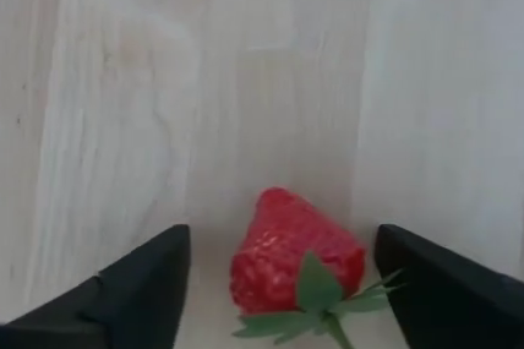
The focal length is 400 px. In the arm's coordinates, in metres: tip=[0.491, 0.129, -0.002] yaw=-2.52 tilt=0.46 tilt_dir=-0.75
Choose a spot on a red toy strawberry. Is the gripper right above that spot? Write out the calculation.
Red toy strawberry: at (299, 262)
Spot straight below the gripper: (288, 245)
Error right in the picture ≈ 0.003 m
Error up in the picture ≈ -0.002 m
Picture right, in the arm's axes = (cos(yaw), sin(yaw)) = (cos(-2.52), sin(-2.52)) = (-0.813, -0.582)
Picture up, in the arm's axes = (-sin(yaw), cos(yaw)) = (0.582, -0.813)
Move = error right × picture right + error up × picture up = 0.003 × (-0.813, -0.582) + (-0.002) × (0.582, -0.813) = (-0.004, 0.000) m
New position = tip + move = (0.491, 0.129) + (-0.004, 0.000) = (0.487, 0.129) m
Length of the move = √((-0.004)² + 0.000²) = 0.004 m
Lined up (within 0.02 m)? 0.004 < 0.02, so yes
